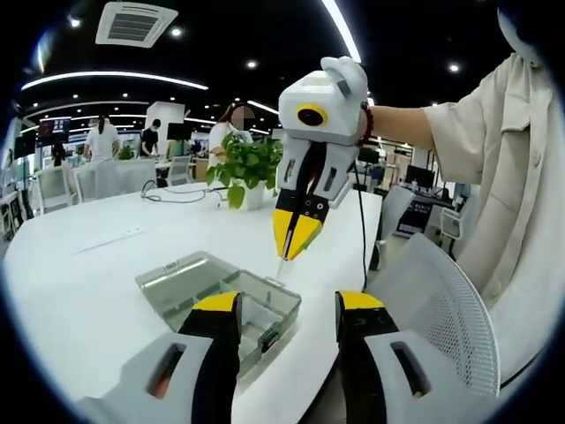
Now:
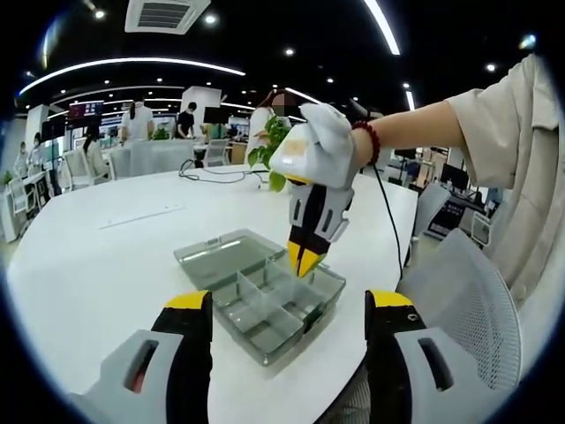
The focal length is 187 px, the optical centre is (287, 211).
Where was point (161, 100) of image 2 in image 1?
[127, 116]
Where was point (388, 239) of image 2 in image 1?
[352, 245]
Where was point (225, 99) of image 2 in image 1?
[188, 114]
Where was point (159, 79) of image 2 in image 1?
[125, 95]
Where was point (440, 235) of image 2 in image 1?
[409, 234]
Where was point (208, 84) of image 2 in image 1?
[172, 99]
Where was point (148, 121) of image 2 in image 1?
[113, 138]
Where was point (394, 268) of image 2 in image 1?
[356, 277]
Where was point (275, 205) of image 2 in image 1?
[234, 223]
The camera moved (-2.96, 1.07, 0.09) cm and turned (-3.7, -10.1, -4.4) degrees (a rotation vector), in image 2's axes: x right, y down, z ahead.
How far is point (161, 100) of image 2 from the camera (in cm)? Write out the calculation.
In image 1: (127, 116)
Lens distortion: too large to triangulate
Estimated depth ≈ 419.4 cm
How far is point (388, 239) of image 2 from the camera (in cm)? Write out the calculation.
In image 1: (352, 245)
Lens distortion: too large to triangulate
Estimated depth ≈ 48.1 cm
